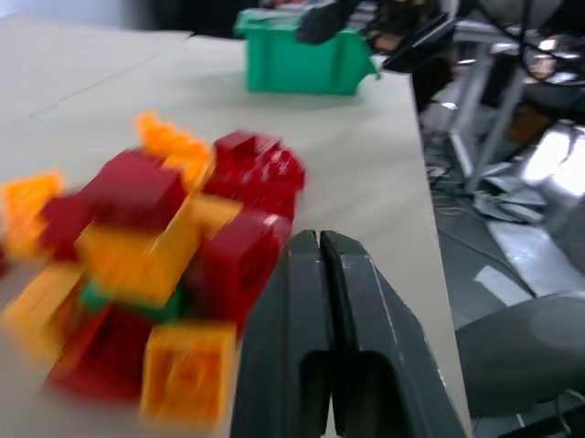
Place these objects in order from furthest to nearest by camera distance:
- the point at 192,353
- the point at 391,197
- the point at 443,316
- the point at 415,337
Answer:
the point at 391,197 > the point at 443,316 > the point at 192,353 > the point at 415,337

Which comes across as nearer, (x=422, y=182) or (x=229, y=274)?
(x=229, y=274)

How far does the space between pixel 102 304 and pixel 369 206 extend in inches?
7.12

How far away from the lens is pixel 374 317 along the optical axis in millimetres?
63

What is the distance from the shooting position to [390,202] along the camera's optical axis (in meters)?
0.268

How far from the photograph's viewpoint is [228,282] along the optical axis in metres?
0.147

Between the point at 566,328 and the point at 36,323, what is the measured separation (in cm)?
40.5

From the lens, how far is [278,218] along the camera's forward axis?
178 millimetres

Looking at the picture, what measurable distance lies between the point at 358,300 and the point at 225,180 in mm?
172

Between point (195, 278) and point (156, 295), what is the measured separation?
1.9 cm

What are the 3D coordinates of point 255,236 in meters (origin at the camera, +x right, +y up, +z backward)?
(-0.016, -0.007, -0.157)

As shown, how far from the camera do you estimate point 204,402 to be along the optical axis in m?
0.131

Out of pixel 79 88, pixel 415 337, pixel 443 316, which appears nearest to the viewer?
pixel 415 337

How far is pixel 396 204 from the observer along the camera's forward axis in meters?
0.265

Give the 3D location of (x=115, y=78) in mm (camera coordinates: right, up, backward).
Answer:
(-238, 192, -479)

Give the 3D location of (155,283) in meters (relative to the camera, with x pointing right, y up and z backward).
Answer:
(-0.053, -0.025, -0.139)

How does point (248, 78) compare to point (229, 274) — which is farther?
point (248, 78)

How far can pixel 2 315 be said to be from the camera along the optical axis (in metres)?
0.168

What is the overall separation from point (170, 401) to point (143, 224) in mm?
68

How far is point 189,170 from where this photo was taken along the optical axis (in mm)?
226

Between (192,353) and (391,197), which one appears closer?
(192,353)

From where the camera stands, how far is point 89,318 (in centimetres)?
15.0
